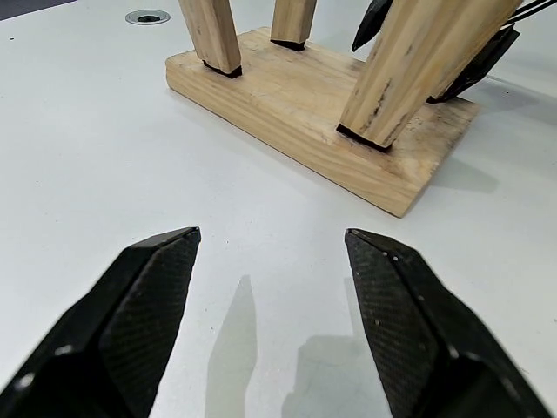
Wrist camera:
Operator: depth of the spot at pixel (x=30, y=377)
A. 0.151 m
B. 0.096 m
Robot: B.
